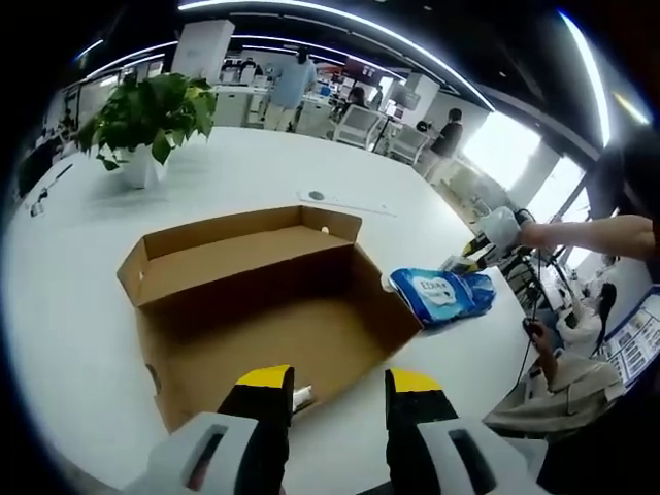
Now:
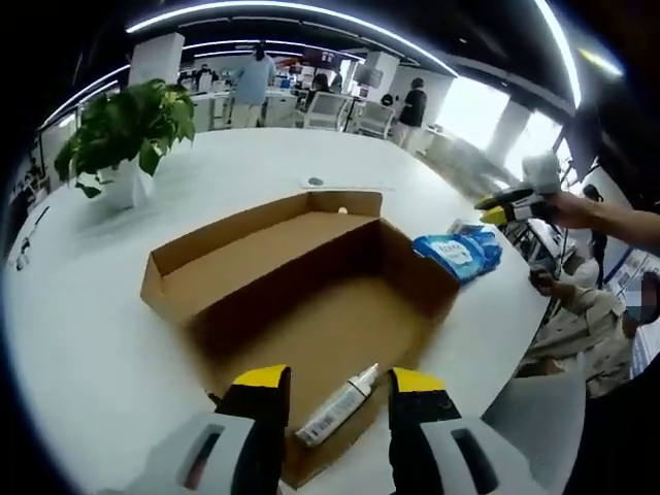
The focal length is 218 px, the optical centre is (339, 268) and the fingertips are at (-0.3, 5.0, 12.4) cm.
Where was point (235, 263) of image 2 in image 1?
[210, 262]
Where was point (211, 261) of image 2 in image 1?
[194, 254]
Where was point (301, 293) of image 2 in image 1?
[264, 301]
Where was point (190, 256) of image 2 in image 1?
[180, 245]
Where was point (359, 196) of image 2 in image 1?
[342, 218]
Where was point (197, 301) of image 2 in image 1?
[162, 289]
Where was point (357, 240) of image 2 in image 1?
[323, 261]
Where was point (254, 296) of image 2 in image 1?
[216, 295]
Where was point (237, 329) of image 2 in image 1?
[197, 322]
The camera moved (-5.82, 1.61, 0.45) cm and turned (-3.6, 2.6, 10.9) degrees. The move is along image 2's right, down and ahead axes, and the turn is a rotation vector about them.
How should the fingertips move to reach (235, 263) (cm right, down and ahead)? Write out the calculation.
Same point in image 1: (210, 262)
Lens distortion: too large to triangulate
Depth: about 22.6 cm
Right of the camera: about -11.8 cm
Down from the camera: about -0.6 cm
Offset = (right, down, depth) - fingertips = (-11.8, -0.6, 22.6) - (-0.3, 5.0, 12.4) = (-11.5, -5.6, 10.2) cm
Between the fingers? no
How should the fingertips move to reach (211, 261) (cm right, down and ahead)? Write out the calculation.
Same point in image 1: (194, 254)
Lens distortion: too large to triangulate
Depth: about 24.1 cm
Right of the camera: about -16.2 cm
Down from the camera: about -0.9 cm
Offset = (right, down, depth) - fingertips = (-16.2, -0.9, 24.1) - (-0.3, 5.0, 12.4) = (-15.9, -5.9, 11.7) cm
Between the fingers? no
